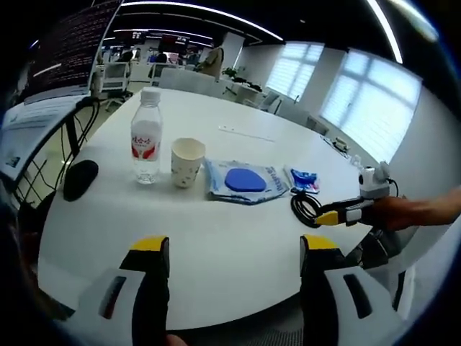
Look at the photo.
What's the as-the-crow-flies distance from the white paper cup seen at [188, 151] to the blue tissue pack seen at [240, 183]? about 5.6 inches
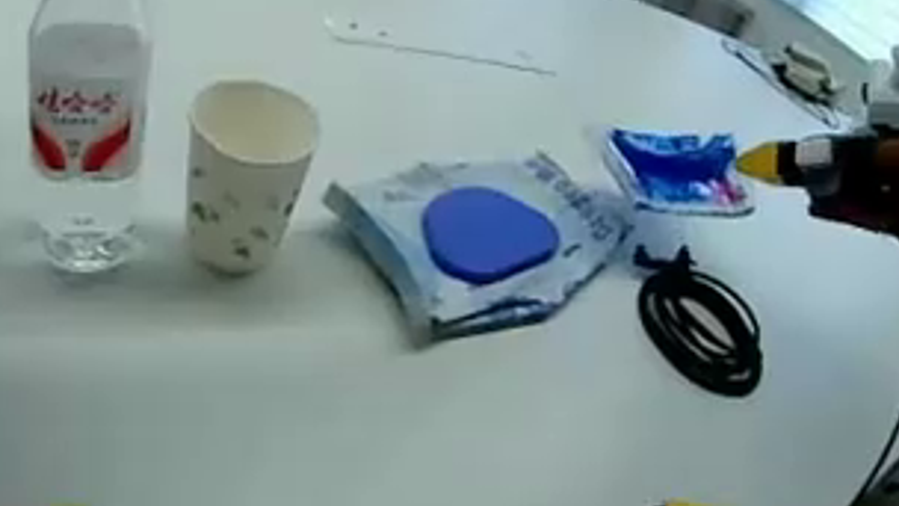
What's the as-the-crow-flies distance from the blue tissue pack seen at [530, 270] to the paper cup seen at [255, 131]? about 7.6 inches
